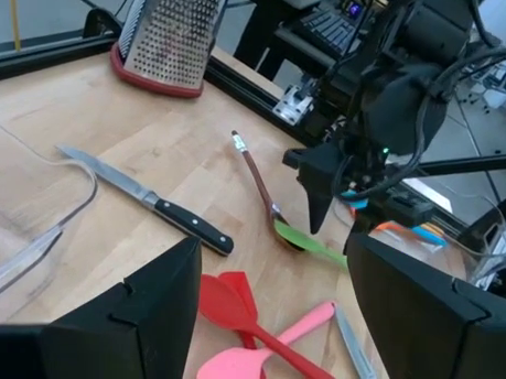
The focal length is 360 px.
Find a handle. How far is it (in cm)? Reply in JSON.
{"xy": [181, 217], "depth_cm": 38.9}
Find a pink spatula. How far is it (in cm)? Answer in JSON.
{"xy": [237, 363], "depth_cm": 30.1}
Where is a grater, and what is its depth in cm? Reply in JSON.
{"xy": [161, 52], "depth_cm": 53.1}
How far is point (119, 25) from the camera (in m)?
0.606
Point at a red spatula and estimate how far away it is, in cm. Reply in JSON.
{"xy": [222, 307], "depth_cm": 31.8}
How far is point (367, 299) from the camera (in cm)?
9.2
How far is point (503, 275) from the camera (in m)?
0.655
